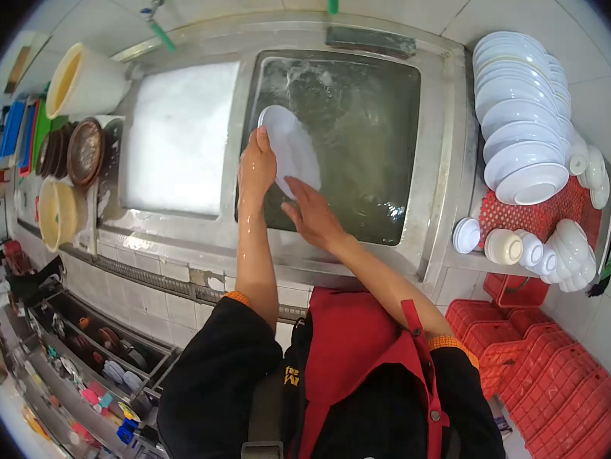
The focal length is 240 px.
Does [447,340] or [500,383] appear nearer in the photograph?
[447,340]

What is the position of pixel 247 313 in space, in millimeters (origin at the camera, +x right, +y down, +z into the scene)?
(-92, 131, 347)

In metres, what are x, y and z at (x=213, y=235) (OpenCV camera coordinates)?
(-0.244, 0.014, 0.591)

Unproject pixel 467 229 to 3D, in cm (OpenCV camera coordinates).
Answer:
(38.9, -0.4, 47.0)

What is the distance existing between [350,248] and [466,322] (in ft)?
4.294

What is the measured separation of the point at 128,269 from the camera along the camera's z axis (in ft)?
5.681

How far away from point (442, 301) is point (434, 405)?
1.570 m

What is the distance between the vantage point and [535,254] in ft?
1.238

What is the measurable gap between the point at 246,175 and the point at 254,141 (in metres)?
0.064

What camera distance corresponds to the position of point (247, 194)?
361 millimetres

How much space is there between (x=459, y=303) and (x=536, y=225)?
1.109 m

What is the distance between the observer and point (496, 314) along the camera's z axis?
1124 millimetres

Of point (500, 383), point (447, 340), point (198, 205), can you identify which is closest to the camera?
point (447, 340)

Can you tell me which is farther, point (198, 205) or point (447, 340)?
point (198, 205)

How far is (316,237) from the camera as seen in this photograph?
0.433 meters

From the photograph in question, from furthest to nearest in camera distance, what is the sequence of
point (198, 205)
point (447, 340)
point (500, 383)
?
point (500, 383) > point (198, 205) > point (447, 340)

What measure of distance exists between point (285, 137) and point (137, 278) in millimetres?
2035

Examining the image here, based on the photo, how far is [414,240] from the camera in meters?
0.521

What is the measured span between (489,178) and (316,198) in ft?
1.368

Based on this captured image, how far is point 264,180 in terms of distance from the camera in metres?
0.361

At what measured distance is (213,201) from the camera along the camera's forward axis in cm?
61.5

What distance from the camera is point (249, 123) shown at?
53.5 cm
